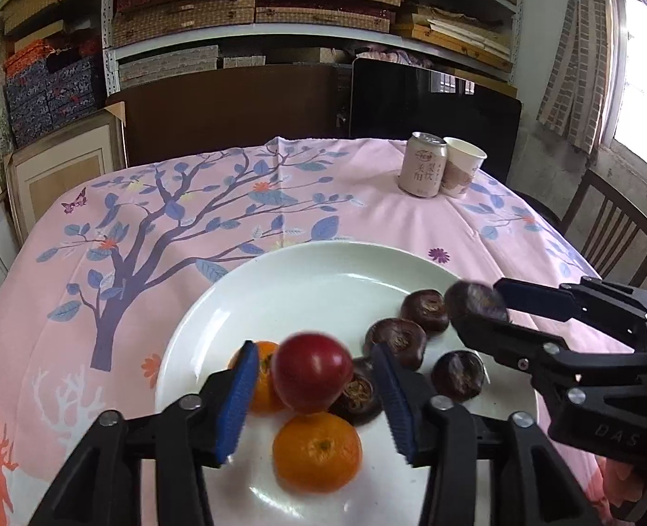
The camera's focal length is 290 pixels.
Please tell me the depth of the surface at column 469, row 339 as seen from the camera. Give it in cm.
12.3 cm
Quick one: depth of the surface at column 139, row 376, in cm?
17.1 cm
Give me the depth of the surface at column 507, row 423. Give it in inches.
2.4 in
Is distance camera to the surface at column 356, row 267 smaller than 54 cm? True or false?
True
